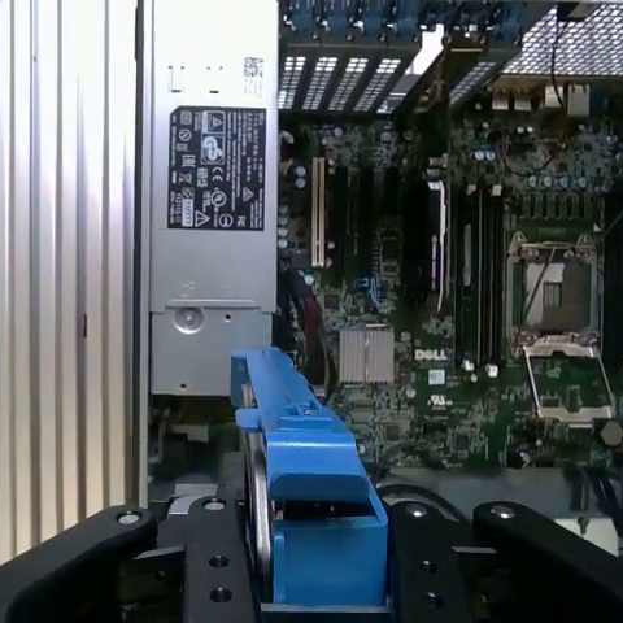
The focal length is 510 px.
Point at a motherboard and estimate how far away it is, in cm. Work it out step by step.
Location: (467, 253)
Edge pixels: (464, 115), (469, 466)
Size in the image = √((469 − 464)² + (466 − 115)²) = 351 px
Real size ≈ 28.8 cm
Depth = focal length × real size ÷ size in the image = 510 × 28.8 ÷ 351 = 41.8 cm
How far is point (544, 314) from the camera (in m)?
0.412
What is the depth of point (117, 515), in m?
0.097
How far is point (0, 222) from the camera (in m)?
0.429
